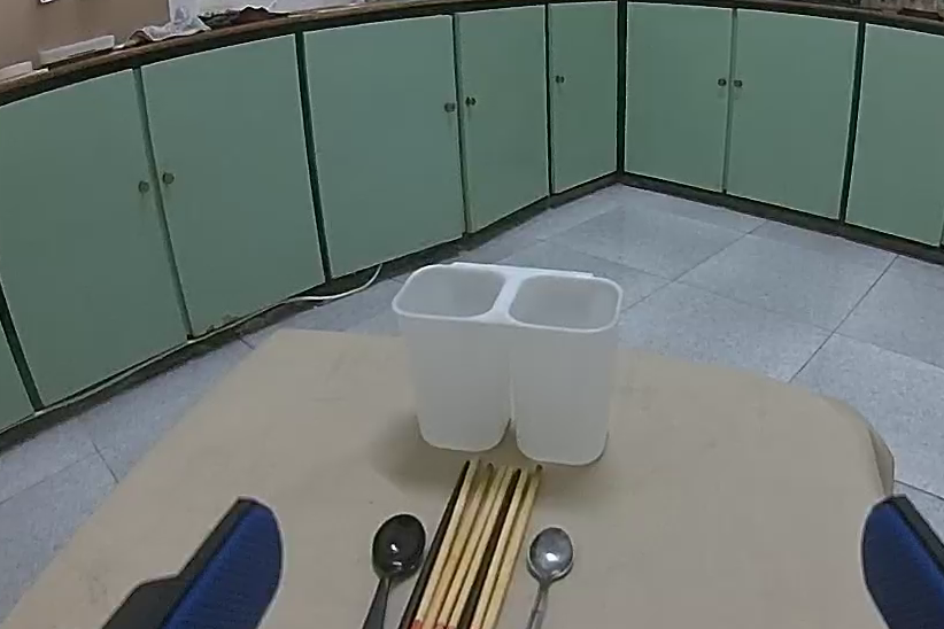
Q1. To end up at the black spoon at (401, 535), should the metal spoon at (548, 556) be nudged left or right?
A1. left

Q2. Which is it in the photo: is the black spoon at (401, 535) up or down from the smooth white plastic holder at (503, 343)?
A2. down

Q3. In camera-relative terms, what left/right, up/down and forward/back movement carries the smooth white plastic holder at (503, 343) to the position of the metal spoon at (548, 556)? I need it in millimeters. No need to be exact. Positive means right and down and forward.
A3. [30, 132, -37]

